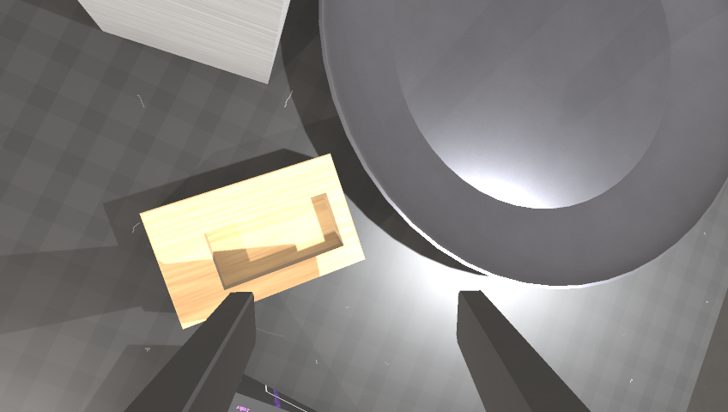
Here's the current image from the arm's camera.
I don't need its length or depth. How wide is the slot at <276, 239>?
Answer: 2 cm
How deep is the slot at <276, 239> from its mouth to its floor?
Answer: 1 cm
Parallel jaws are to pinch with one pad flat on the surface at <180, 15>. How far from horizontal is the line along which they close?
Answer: 0 deg
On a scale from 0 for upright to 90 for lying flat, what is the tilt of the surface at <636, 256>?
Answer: 50 deg
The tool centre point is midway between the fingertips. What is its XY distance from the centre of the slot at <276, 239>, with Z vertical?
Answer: 3 cm
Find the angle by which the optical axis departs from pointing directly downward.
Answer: 15 deg
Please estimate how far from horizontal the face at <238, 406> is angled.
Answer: 17 deg
